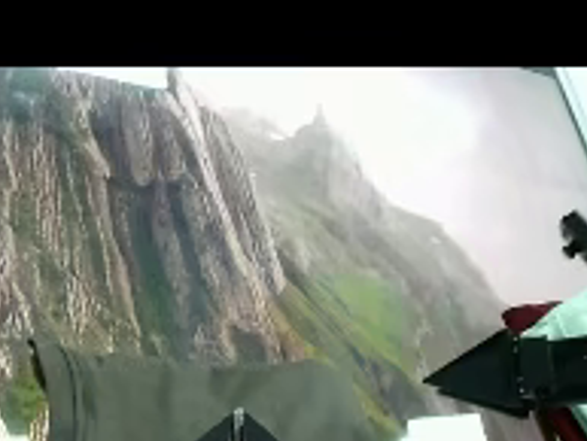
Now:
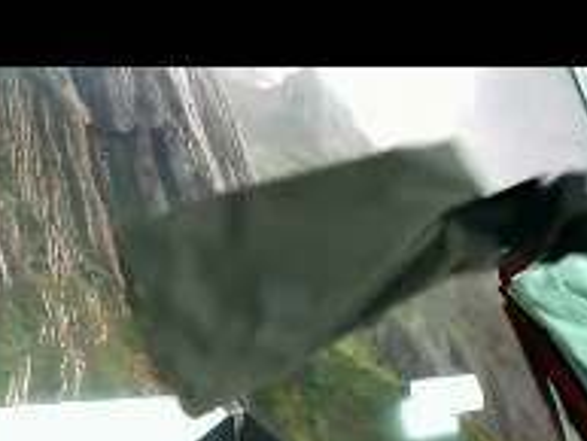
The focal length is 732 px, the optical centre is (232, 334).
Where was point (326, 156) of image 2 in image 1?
[337, 207]
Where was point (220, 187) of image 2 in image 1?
[232, 238]
